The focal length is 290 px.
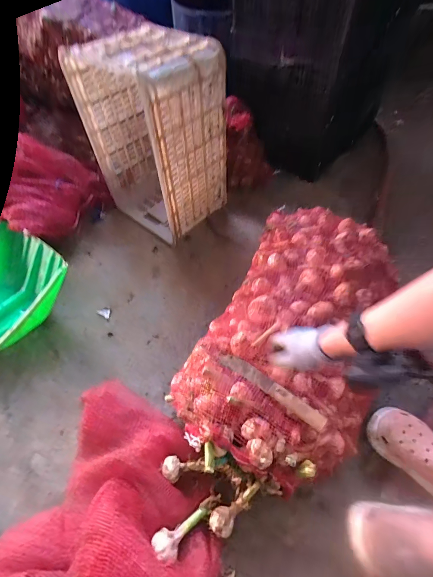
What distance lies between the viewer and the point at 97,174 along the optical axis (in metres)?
1.184

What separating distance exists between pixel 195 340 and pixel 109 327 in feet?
0.926

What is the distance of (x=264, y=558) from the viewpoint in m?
0.620

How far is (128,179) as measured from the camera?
1265 mm

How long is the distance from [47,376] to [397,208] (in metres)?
1.926

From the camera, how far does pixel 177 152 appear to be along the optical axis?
34.85 inches

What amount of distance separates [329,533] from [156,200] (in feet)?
4.134

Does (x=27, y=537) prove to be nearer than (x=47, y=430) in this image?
Yes

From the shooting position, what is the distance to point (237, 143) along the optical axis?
49.21 inches

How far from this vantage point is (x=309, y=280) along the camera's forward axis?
2.381 ft

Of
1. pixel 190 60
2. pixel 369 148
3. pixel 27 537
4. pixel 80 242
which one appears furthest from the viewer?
pixel 369 148

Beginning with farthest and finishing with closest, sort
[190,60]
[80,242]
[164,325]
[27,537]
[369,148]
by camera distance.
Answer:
[369,148]
[80,242]
[164,325]
[190,60]
[27,537]

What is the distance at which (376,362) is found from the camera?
331 millimetres

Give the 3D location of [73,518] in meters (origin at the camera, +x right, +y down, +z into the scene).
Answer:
(-0.284, 0.459, 0.586)

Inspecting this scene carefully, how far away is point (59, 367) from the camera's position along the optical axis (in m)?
0.872

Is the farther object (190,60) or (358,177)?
(358,177)

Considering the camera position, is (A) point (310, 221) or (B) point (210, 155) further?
(B) point (210, 155)

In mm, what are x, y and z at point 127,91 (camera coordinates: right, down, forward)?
(-318, -706, 1053)

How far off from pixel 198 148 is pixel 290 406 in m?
0.806

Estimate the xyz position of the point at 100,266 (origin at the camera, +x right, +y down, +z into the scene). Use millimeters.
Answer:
(-430, -80, 1086)

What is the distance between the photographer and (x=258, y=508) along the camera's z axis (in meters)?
0.681

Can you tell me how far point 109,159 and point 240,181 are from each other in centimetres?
55.8

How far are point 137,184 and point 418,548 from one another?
1.401 metres
